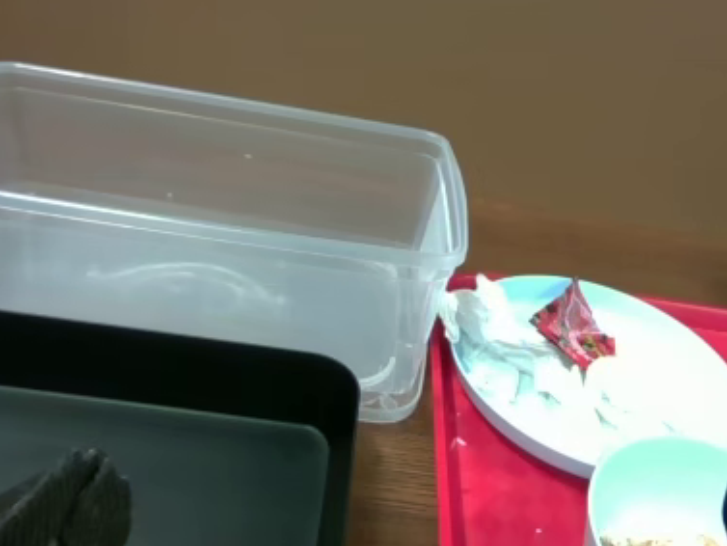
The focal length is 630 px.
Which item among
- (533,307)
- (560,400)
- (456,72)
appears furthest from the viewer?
(456,72)

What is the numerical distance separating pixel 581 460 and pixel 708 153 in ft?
1.335

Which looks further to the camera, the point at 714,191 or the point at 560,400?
the point at 714,191

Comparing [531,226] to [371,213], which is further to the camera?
[531,226]

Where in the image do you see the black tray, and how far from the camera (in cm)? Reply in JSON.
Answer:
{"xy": [99, 433], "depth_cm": 31.1}

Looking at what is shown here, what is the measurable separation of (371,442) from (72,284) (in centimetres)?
16.4

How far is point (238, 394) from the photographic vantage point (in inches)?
12.87

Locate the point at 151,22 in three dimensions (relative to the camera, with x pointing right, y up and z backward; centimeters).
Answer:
(-18.4, 22.0, -56.3)

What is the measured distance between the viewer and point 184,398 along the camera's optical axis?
328 millimetres

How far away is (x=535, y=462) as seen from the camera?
32.5 centimetres

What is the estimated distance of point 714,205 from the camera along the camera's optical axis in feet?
1.961

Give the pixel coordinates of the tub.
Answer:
[139,201]

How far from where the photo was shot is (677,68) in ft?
1.755

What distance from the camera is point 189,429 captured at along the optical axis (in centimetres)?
32.0

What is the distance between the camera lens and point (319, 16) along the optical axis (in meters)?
0.546

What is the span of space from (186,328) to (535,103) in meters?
0.394

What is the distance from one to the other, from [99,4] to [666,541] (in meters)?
0.584

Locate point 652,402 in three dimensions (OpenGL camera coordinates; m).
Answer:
(0.179, -0.080, -0.372)

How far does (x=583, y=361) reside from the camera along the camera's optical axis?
35.1 cm
